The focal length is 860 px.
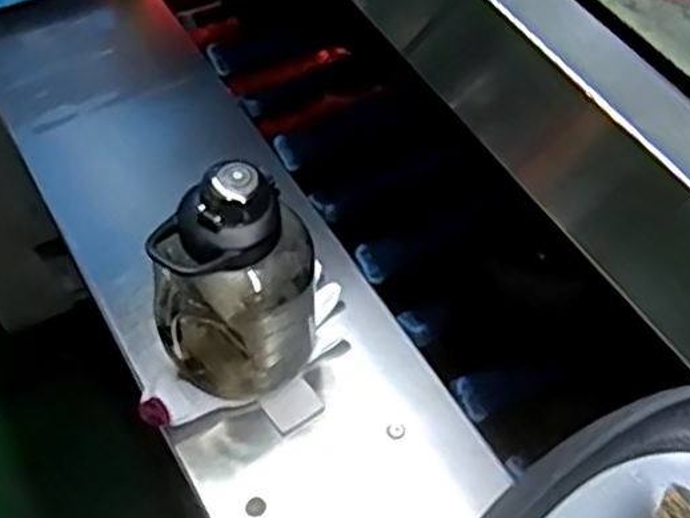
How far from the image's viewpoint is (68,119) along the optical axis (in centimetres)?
96.8

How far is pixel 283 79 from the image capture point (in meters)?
1.187

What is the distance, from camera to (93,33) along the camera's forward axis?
3.492 ft

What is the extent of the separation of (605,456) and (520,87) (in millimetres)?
433

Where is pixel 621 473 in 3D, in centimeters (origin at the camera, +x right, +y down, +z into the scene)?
(9.6, 7.4, 29.0)

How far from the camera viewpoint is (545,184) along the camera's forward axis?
2.318 ft

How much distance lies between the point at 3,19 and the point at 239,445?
0.617m

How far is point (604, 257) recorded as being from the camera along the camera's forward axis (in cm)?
71.4

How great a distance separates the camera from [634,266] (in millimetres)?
705

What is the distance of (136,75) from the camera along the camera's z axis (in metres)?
1.030

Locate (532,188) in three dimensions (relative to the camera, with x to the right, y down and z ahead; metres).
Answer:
(0.157, -0.059, 0.710)

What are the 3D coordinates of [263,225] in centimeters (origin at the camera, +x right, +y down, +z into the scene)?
(-5.9, -2.4, 63.0)

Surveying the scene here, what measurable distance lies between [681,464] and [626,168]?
0.430 m

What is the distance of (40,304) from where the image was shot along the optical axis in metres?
1.376

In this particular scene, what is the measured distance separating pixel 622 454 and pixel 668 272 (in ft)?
1.451

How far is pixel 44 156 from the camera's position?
935 millimetres

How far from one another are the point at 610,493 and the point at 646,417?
0.029 metres
